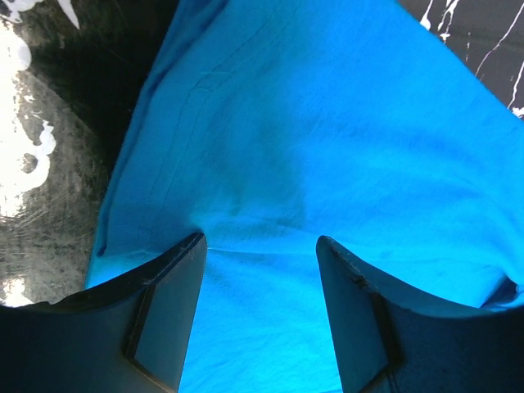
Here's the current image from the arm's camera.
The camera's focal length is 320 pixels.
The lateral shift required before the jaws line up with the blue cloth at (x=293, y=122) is 1.5 cm to the right.
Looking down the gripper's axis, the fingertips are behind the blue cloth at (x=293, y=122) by 3.7 cm.
